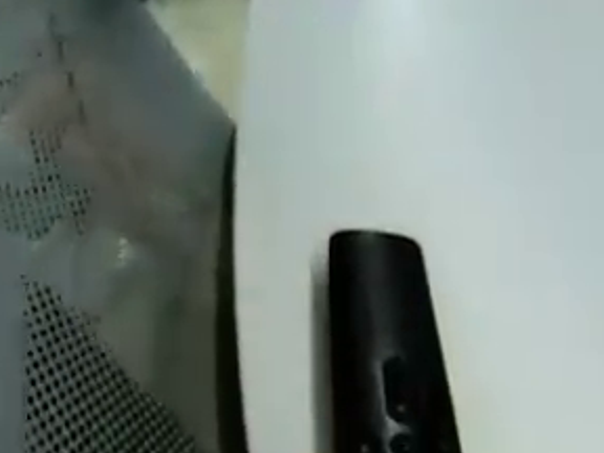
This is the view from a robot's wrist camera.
> What is the depth value of the point at (x=529, y=244)? No need to be exact.
I'd say 18cm.
> the depth at the point at (x=196, y=120)? No need to be exact.
I'd say 25cm.
> How far does the point at (x=561, y=271) sit from the point at (x=529, y=244)? No need to be exact.
Around 2cm.
> Between the point at (x=558, y=95) and the point at (x=464, y=250), which is nearer the lens?
The point at (x=464, y=250) is nearer.
> Compare the depth of the point at (x=263, y=288) and the point at (x=374, y=386). Which is farther?
It would be the point at (x=263, y=288).
> The point at (x=561, y=271) — depth? No need to be exact.
About 16cm.
